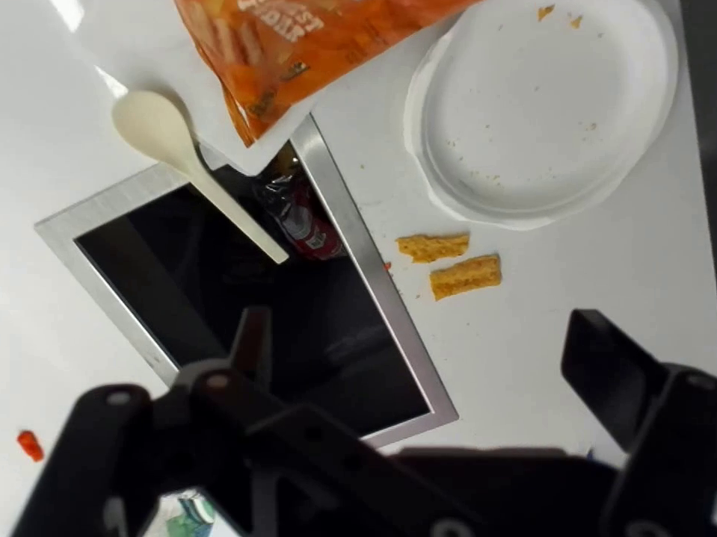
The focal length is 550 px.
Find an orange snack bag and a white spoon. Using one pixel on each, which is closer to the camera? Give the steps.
Orange snack bag: at (277, 45), depth ≈ 25.2 cm
White spoon: at (150, 125), depth ≈ 31.4 cm
Depths: 25.2 < 31.4
Closer to the camera: orange snack bag
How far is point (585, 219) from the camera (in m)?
0.35
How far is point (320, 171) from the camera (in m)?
0.34
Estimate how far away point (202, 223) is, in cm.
35.2
